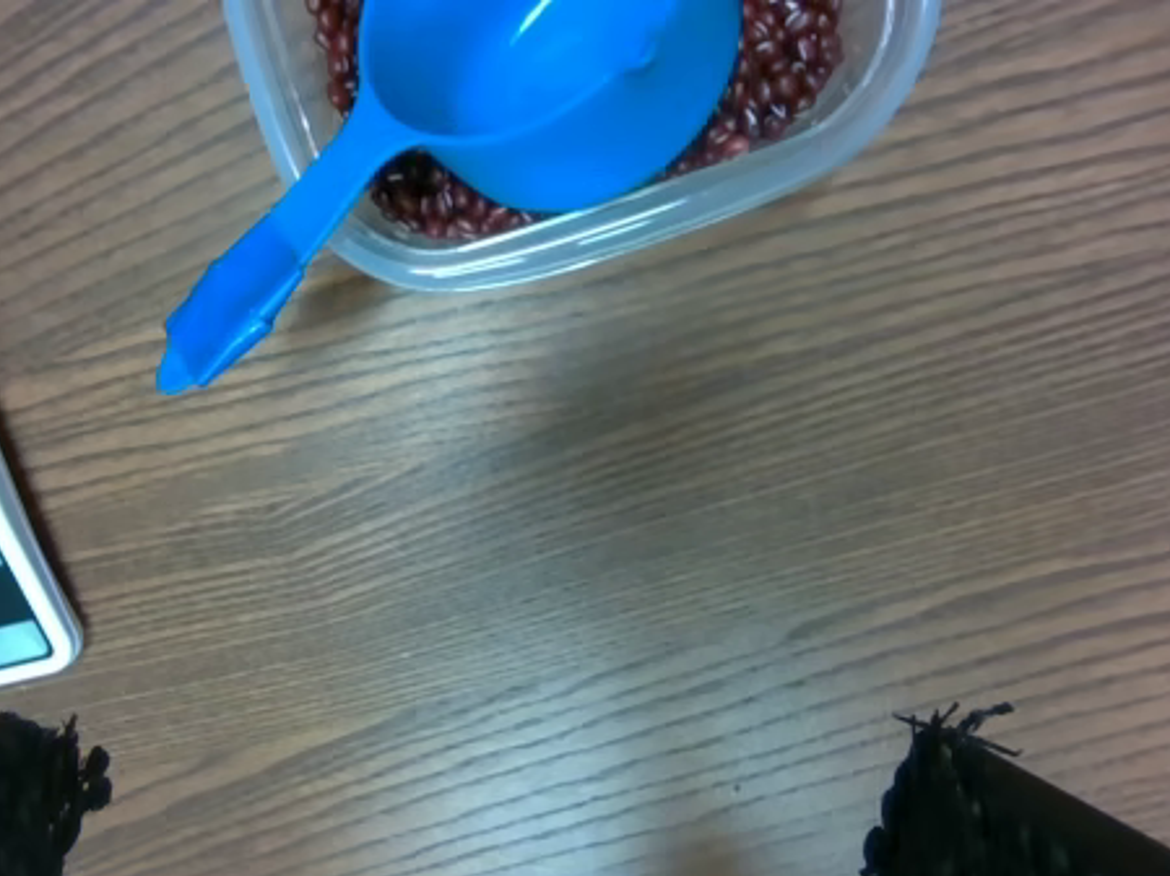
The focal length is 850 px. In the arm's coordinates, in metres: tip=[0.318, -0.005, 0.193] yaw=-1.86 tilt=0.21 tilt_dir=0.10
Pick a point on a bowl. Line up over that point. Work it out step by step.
Bowl: at (518, 250)
Spot straight below the gripper: (541, 429)
Offset right in the picture ≈ -0.005 m
Offset up in the picture ≈ 0.059 m
Picture right, in the arm's axes = (cos(yaw), sin(yaw)) = (cos(-1.86), sin(-1.86)) = (-0.285, -0.958)
Picture up, in the arm's axes = (-sin(yaw), cos(yaw)) = (0.958, -0.285)
Move = offset right · picture right + offset up · picture up = -0.005 · (-0.285, -0.958) + 0.059 · (0.958, -0.285) = (0.058, -0.012) m
Goal = tip + move = (0.318, -0.005) + (0.058, -0.012) = (0.376, -0.017) m
Distance to move = √(0.058² + (-0.012)²) = 0.059 m
Lined up before moving (within 0.02 m)? 0.059 ≥ 0.02, so no
